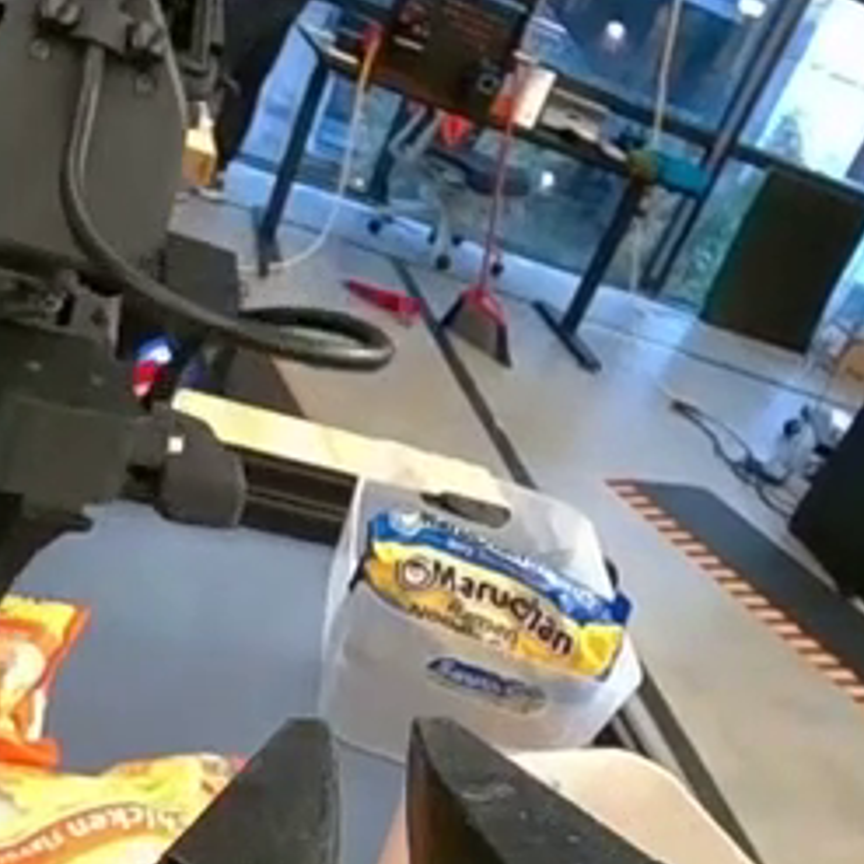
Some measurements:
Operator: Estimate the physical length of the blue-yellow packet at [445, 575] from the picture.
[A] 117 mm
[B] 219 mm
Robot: A
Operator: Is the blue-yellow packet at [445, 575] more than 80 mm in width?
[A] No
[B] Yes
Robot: A
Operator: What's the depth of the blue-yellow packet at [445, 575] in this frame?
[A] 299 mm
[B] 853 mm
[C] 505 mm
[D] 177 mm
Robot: C
